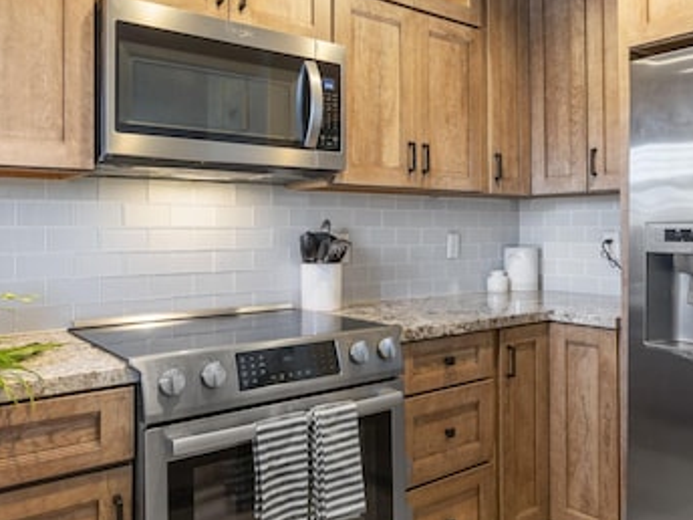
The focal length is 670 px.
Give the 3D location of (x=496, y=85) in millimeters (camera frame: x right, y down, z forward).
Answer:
(638, -740, 2788)

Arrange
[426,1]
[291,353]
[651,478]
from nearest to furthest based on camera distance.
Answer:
[291,353] < [651,478] < [426,1]

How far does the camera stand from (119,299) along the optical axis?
2.21 m

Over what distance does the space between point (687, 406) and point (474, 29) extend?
164 cm

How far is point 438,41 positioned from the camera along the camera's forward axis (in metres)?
2.59

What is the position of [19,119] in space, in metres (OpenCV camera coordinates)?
(-0.83, -0.36, 1.75)

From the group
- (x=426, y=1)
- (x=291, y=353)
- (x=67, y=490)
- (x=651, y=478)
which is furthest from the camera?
(x=426, y=1)

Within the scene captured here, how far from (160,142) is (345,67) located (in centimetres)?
69

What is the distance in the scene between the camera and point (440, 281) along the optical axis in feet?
9.92

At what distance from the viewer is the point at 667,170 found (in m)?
2.04

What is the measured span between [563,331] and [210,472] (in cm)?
144

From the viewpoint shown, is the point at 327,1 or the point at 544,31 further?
the point at 544,31

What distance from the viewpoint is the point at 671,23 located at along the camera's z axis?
6.75 ft

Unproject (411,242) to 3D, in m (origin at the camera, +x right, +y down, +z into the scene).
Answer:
(0.29, -0.08, 2.93)

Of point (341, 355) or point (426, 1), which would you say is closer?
point (341, 355)

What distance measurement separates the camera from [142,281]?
7.39 ft

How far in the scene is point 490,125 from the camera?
109 inches

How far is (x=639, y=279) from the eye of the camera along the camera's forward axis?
2151 mm

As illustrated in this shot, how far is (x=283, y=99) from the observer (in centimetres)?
209

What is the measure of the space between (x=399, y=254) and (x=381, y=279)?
0.14 metres

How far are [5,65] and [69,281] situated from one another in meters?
0.68

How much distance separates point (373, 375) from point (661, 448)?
0.97 metres

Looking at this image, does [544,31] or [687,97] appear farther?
[544,31]
